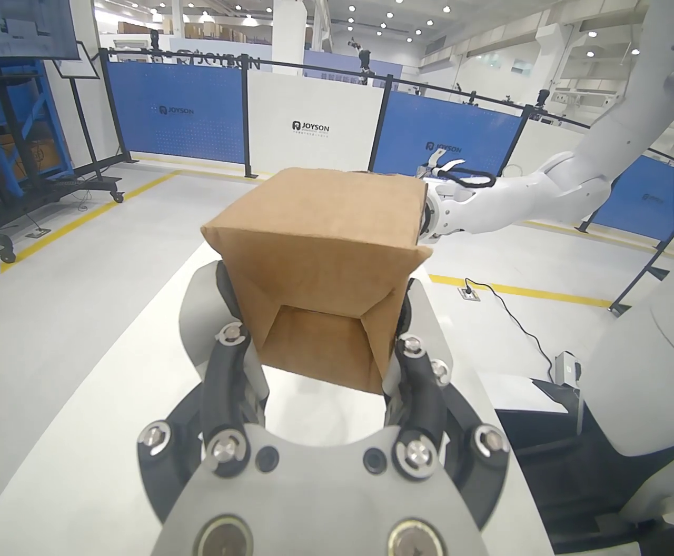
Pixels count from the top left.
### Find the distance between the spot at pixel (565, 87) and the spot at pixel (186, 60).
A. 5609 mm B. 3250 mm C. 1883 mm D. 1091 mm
A. 5609 mm

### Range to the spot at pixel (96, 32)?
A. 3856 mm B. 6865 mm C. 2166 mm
C. 2166 mm

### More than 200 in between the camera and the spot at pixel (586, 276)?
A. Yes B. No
B. No

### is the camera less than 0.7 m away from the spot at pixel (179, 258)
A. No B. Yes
A. No

